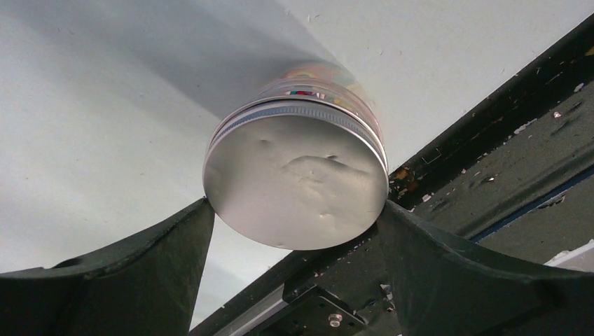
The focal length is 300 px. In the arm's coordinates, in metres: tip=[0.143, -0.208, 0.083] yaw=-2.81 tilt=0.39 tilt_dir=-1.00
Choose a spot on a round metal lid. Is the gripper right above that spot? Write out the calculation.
Round metal lid: at (295, 174)
Spot straight below the gripper: (294, 204)
Error right in the picture: about 0.002 m
Error up in the picture: about 0.025 m
Picture right, in the arm's axes = (cos(yaw), sin(yaw)) = (cos(-2.81), sin(-2.81)) = (-0.946, -0.326)
Picture up, in the arm's axes = (-sin(yaw), cos(yaw)) = (0.326, -0.946)
Move = error right * picture right + error up * picture up = 0.002 * (-0.946, -0.326) + 0.025 * (0.326, -0.946) = (0.006, -0.024) m
New position = tip + move = (0.143, -0.208) + (0.006, -0.024) = (0.149, -0.232) m
Distance to move = sqrt(0.006^2 + (-0.024)^2) = 0.025 m
Lined up (within 0.02 m)? 0.025 >= 0.02, so no
